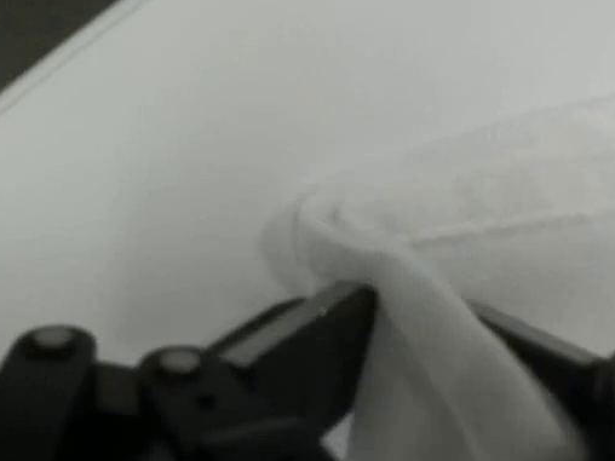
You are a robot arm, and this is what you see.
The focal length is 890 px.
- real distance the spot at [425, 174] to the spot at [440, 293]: 1 inch
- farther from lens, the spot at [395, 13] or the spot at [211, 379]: The spot at [395, 13]
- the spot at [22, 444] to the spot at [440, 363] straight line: 3 inches
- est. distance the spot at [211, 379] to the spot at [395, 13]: 3 inches
